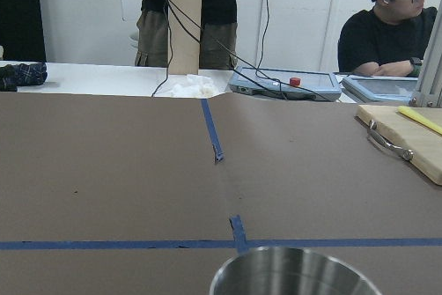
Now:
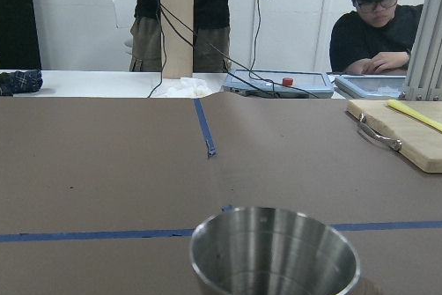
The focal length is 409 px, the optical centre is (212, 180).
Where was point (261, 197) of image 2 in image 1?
[270, 207]
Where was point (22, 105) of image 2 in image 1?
[26, 101]
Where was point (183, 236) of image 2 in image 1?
[190, 248]
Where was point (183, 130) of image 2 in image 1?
[190, 133]
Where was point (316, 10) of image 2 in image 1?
[324, 7]
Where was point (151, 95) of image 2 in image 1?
[157, 92]
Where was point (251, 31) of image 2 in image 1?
[258, 27]
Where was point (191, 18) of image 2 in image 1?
[199, 13]
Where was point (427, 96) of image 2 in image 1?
[438, 102]
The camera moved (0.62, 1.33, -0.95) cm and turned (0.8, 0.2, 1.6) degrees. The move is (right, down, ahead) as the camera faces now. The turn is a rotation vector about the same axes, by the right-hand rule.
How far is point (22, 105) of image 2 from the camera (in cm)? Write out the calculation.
Match in image 1: (26, 101)
Lens distortion: small
Corrected for the turn = (26, 101) rotated by (-0.8, -0.2, -1.6) degrees = (23, 112)
Shift in y = 112 − 105 = 7 px, too small to triangulate
Estimated depth ≈ 62.9 cm
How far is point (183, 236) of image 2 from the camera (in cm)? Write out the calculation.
Match in image 1: (190, 248)
Lens distortion: small
Corrected for the turn = (190, 248) rotated by (-0.8, -0.2, -1.6) degrees = (191, 255)
Shift in y = 255 − 236 = 19 px
Pixels from centre = 255 − 180 = 75 px
Depth = (focal length × move down − pixels from centre × move ahead) / shift = (409 × 1.33 − 75 × (-0.95)) / 19 = (543.97 − (-71.25)) / 19 = 615.22 / 19 = 32.4 cm
